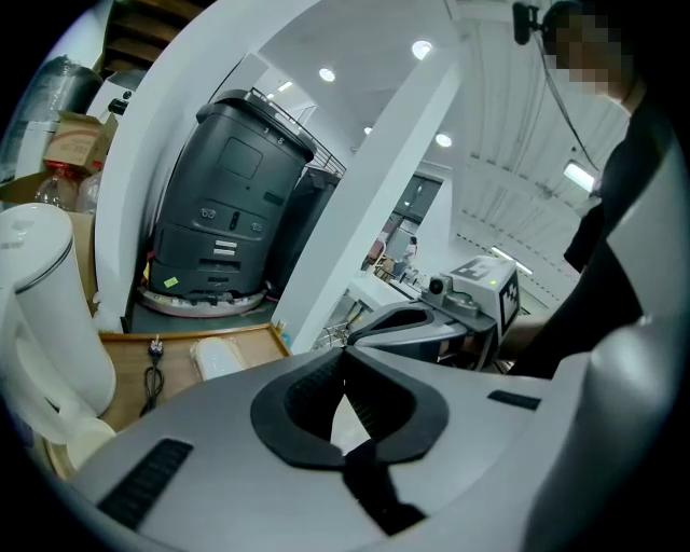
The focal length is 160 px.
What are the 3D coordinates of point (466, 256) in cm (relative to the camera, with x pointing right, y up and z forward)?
(409.3, 50.6, 464.5)

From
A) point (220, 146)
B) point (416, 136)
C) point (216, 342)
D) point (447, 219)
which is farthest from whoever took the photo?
point (447, 219)

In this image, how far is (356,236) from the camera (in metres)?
0.707

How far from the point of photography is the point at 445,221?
5.000 m

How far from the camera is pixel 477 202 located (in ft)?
8.397

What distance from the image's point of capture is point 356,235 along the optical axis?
2.310 ft

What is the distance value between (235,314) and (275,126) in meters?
0.955

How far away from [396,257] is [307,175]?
5443 millimetres

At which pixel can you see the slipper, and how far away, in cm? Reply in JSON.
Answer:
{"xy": [217, 357], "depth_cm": 25.6}

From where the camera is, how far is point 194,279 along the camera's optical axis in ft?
1.895

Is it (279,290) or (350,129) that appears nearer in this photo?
(279,290)

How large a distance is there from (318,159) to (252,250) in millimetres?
5918

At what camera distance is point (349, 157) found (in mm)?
5662

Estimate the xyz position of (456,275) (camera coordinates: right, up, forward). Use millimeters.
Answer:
(130, -5, 164)

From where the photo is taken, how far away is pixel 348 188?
733 millimetres

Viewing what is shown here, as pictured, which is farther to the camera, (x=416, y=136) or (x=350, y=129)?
(x=350, y=129)

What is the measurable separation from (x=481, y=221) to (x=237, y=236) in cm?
466.0

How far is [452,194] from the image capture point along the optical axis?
2566mm
